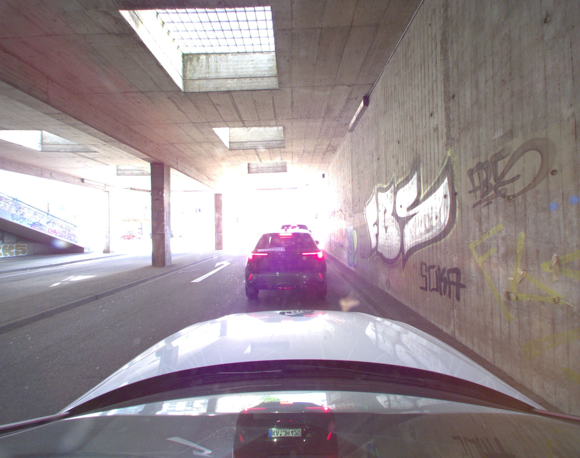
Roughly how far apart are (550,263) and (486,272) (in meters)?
0.60

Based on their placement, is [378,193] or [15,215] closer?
[378,193]

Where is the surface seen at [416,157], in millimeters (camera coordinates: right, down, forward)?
(2011, -1148, 3580)

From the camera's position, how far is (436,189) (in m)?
3.05

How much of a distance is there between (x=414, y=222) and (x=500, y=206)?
5.02 ft

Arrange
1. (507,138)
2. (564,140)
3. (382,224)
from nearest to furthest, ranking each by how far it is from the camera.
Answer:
(564,140), (507,138), (382,224)

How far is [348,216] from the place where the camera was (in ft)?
26.2

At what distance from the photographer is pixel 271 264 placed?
14.4 ft

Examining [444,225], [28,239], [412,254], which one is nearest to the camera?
[444,225]

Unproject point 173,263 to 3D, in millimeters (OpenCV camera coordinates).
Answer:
(-5102, 1512, 9143)

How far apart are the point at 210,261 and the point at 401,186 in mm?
9175

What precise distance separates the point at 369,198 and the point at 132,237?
52.3 metres

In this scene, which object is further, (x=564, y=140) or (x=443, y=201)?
(x=443, y=201)

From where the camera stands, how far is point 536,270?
183cm

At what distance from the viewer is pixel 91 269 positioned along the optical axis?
29.4 ft

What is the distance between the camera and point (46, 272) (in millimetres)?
8886

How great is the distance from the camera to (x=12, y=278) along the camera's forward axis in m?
7.66

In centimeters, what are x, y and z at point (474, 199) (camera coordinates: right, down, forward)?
(205, -32, 246)

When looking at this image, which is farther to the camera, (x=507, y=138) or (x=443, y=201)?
(x=443, y=201)

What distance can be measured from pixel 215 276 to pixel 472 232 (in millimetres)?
6691

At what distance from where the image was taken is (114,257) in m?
14.2

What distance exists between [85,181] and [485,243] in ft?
64.1

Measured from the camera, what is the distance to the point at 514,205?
6.57 ft
